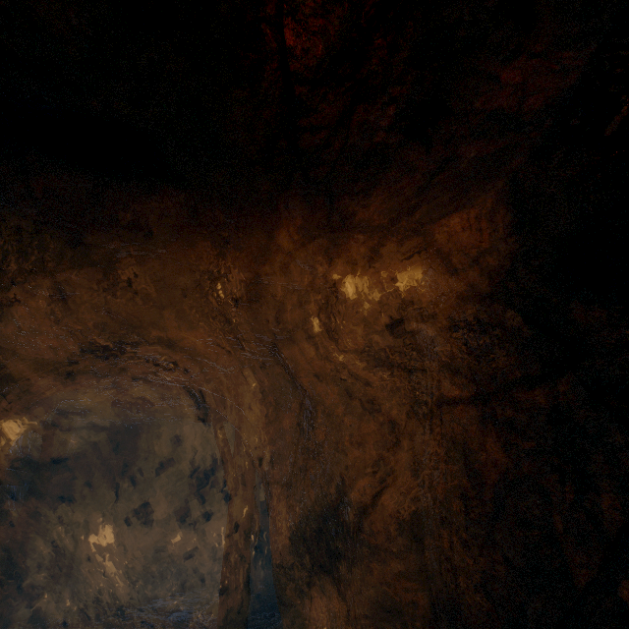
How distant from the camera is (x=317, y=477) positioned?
4.35 meters

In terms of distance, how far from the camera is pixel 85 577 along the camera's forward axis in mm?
8406

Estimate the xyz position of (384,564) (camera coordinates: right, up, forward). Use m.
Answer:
(0.65, -2.32, 2.92)

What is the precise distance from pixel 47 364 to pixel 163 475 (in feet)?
22.3

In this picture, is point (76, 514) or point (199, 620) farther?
point (76, 514)

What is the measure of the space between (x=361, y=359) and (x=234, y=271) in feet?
6.33

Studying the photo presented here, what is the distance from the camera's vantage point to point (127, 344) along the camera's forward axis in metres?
4.54

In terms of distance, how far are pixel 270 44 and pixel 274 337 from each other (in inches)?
136

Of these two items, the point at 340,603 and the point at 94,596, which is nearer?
the point at 340,603

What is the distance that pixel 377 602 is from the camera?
2.85 metres

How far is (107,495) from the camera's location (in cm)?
925

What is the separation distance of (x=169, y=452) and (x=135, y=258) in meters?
9.20

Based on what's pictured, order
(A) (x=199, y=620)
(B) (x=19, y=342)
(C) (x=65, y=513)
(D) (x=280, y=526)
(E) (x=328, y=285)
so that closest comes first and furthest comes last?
(E) (x=328, y=285) → (B) (x=19, y=342) → (D) (x=280, y=526) → (A) (x=199, y=620) → (C) (x=65, y=513)

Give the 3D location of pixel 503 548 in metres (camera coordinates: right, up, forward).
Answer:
(1.24, -1.53, 2.06)

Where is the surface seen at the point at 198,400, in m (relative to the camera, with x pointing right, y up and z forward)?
(-2.81, -2.08, 7.60)

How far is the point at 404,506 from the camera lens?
118 inches

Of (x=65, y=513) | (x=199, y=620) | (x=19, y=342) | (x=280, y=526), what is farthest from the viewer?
(x=65, y=513)

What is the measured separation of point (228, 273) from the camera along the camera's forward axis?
3.15m

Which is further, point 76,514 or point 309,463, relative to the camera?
point 76,514

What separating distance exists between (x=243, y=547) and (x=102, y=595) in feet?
17.8

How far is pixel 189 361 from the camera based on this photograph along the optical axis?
5121 millimetres

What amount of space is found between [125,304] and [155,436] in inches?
312

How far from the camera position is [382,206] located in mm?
2355
